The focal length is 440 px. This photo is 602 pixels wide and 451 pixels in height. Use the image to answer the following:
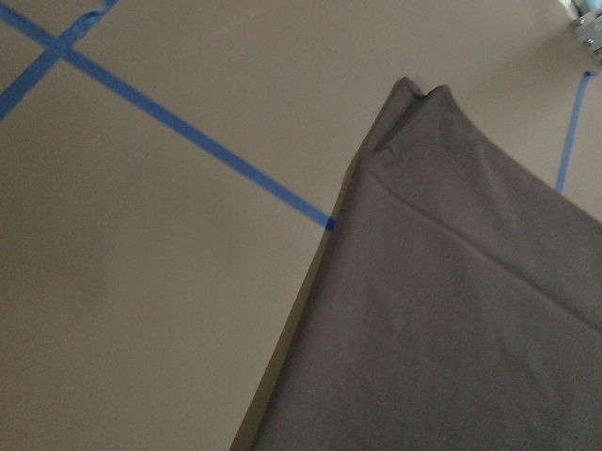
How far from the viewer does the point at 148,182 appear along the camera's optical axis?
25.7 cm

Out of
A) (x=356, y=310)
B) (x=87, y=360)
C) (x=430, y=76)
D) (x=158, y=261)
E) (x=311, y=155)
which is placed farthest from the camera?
(x=430, y=76)

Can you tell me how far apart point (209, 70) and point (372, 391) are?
9.34 inches

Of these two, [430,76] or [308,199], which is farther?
[430,76]

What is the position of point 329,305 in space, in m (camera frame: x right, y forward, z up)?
(0.018, 0.286, -0.051)

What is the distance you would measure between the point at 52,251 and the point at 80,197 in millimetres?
32

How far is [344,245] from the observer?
0.30 m

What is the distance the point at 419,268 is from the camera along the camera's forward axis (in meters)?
0.33

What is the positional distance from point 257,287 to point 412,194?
14.7cm

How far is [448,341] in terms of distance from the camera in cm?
32.4

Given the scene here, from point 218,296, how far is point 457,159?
0.24 meters

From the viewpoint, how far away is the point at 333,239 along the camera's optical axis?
30.3cm

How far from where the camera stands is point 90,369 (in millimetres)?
225

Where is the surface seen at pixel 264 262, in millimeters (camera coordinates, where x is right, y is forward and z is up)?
(-23, 278, -22)

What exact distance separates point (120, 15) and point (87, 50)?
34mm

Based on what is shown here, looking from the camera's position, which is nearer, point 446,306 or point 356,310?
point 356,310

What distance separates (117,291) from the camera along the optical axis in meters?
0.24

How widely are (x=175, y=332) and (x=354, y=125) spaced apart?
0.660 feet

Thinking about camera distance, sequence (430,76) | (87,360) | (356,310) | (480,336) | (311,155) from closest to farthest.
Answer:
(87,360), (356,310), (311,155), (480,336), (430,76)

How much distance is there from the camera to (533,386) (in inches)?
13.84

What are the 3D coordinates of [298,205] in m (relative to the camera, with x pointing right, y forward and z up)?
(-0.002, 0.299, 0.016)

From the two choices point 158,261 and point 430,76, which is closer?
point 158,261

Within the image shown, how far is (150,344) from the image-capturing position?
0.786 ft
